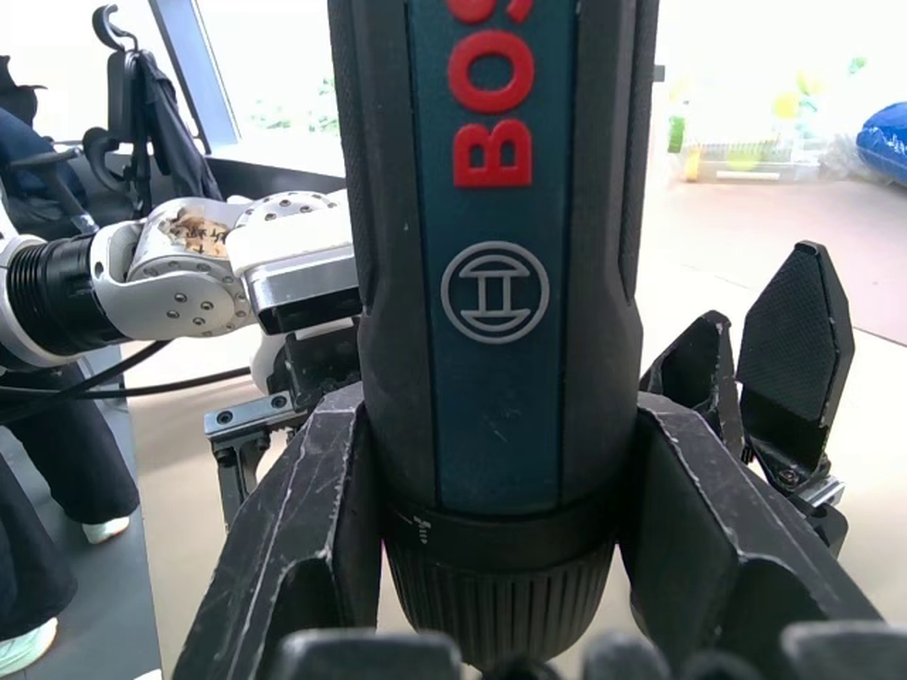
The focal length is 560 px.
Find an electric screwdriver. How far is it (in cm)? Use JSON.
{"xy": [496, 114], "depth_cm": 5.7}
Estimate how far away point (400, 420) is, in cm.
6.8
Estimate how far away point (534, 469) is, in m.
0.068
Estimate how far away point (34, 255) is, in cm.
25.4
